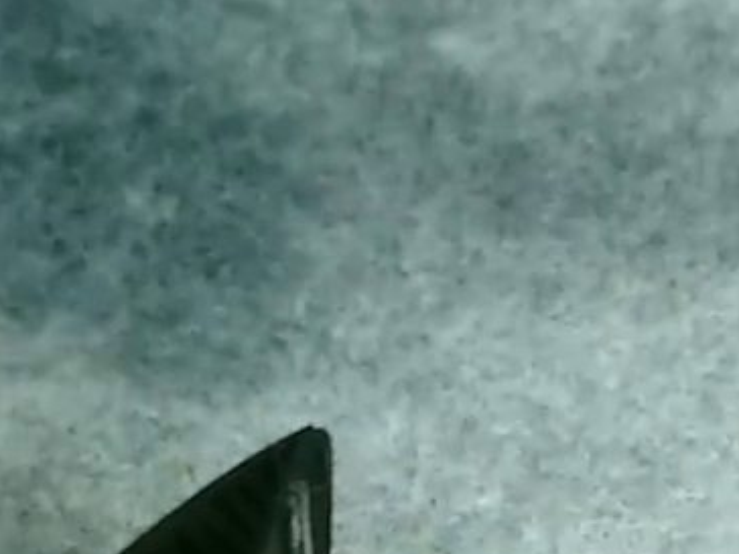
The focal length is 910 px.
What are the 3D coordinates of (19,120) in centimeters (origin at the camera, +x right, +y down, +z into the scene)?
(-4.4, -2.0, 11.8)

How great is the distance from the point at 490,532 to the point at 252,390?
1.66 inches

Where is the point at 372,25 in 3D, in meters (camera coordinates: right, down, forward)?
(0.000, -0.031, 0.112)

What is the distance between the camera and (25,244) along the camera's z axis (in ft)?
0.406

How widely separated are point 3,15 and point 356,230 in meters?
0.050

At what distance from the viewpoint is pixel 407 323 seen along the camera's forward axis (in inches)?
4.98

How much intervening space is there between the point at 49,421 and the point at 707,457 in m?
0.096

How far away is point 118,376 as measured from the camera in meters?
0.130

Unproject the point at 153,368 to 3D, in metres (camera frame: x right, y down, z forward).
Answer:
(-0.030, 0.013, 0.130)

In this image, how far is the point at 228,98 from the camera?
116 mm

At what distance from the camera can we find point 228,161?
11.9 centimetres

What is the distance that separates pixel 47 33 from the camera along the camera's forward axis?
11.4cm

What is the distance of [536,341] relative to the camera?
0.127 m

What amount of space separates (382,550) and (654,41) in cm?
8.3

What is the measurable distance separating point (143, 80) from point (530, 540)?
86mm

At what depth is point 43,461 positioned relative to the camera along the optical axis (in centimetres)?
13.5

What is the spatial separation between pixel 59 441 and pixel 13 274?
26 mm

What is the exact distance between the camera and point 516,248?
12.2 cm
